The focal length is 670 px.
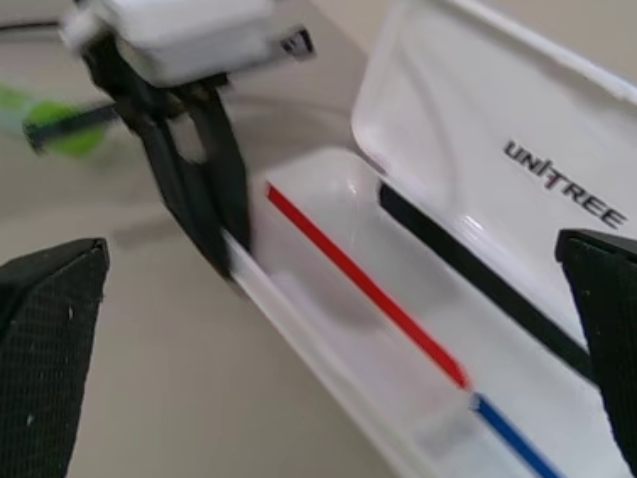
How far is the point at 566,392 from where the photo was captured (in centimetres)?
26.4

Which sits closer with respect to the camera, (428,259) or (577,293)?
(577,293)

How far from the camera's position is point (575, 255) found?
0.102 m

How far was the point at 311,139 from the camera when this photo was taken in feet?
1.237

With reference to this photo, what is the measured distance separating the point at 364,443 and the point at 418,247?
0.103 metres

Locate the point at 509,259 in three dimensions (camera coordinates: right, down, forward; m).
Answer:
(0.081, 0.008, 0.289)

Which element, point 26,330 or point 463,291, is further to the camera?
point 463,291

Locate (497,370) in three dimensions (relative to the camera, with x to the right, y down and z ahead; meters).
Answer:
(0.070, 0.051, 0.268)

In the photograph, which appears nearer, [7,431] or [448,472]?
[7,431]

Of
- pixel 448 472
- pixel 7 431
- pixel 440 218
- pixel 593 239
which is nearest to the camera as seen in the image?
pixel 7 431

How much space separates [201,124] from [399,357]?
0.403 ft

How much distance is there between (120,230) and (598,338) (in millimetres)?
247

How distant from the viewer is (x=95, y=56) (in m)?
0.241

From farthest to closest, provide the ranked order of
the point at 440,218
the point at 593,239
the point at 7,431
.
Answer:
the point at 440,218, the point at 593,239, the point at 7,431

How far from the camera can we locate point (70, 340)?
0.281 ft

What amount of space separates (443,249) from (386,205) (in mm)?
37

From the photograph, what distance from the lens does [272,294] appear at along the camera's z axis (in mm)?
259

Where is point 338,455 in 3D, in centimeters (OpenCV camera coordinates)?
(0.7, 7.7, 24.1)

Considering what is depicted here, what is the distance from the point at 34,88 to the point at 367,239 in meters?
0.211

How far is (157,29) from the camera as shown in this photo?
7.38 inches

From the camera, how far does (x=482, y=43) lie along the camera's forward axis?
27.1 cm

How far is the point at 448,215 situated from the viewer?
0.999ft

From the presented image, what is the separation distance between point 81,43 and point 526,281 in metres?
0.200
